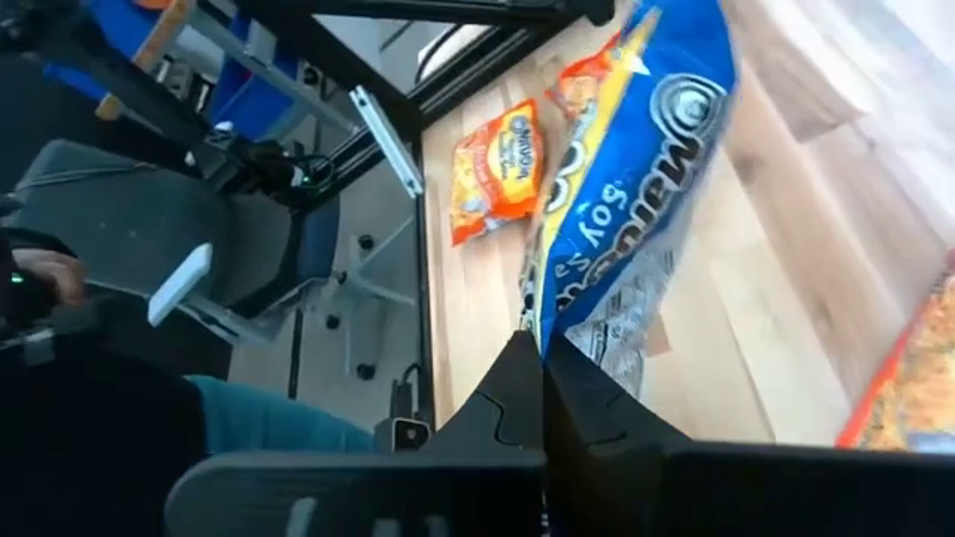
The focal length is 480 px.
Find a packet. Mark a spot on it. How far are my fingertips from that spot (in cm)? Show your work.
Where the fingertips would meet: pixel (530, 355), depth ≈ 10.9 cm
Packet: pixel (612, 218), depth ≈ 10.2 cm
Ahead = object depth - fingertip depth = 10.2 - 10.9 = -0.7 cm
Right of the fingertips ≈ 1.7 cm
Down from the fingertips ≈ -3.0 cm
Straight-line distance = √(ahead² + right² + down²) = √((-0.7)² + 1.7² + (-3.0)²) = 3.5 cm
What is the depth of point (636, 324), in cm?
12.4
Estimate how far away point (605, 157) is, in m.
0.10
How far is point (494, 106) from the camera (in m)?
0.59
